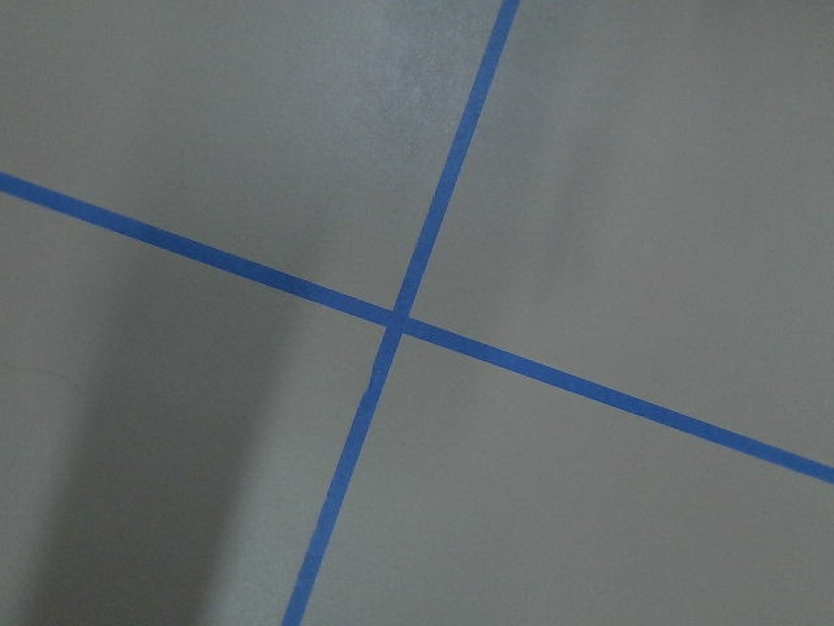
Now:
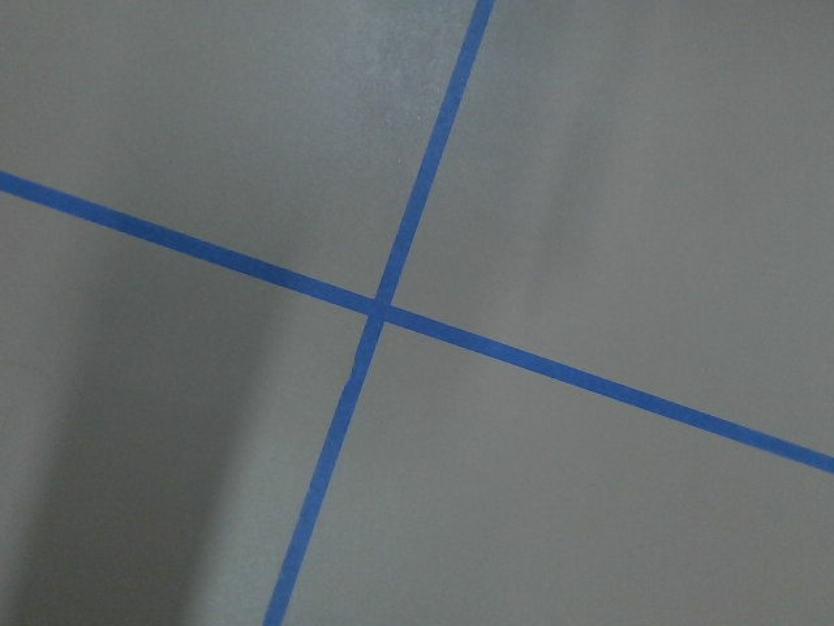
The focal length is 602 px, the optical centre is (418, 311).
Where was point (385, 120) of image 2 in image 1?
[404, 136]
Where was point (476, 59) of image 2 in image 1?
[494, 76]
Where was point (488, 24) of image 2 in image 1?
[506, 42]
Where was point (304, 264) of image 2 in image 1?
[324, 276]
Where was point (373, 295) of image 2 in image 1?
[391, 307]
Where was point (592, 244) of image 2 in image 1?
[607, 258]
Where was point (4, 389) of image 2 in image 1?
[31, 395]
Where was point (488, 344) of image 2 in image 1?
[503, 357]
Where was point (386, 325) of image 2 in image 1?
[404, 336]
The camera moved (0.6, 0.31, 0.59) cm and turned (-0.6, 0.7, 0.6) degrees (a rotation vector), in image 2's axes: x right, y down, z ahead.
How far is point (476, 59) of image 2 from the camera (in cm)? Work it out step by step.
In image 1: (494, 76)
Lens distortion: small
Corrected for the turn = (494, 76) rotated by (0.6, -0.7, -0.6) degrees = (484, 68)
Shift in y = 68 - 59 = 9 px, too small to triangulate
Depth by eye ~ 35.8 cm
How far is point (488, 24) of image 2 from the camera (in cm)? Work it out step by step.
In image 1: (506, 42)
Lens distortion: small
Corrected for the turn = (506, 42) rotated by (0.6, -0.7, -0.6) degrees = (496, 34)
Shift in y = 34 - 24 = 10 px
Pixels from centre = 34 - 311 = -277 px
Depth = (focal length * move down - pixels from centre * move ahead) / shift = (602 * 0.31 - (-277) * 0.59) / 10 = (186.62 - (-163.43)) / 10 = 350.05 / 10 = 35.0 cm
